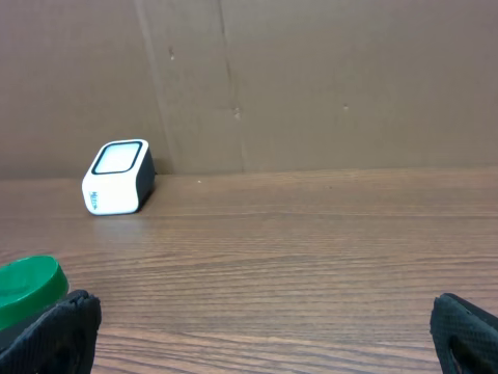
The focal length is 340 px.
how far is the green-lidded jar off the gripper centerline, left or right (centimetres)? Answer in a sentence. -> Measured sideways from the fingers, the position of the green-lidded jar is 20.4 cm left.
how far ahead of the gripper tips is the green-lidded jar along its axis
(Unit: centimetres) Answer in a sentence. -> Ignoring sideways offset, the green-lidded jar is ahead of the fingertips along the approach axis by 14.1 cm.
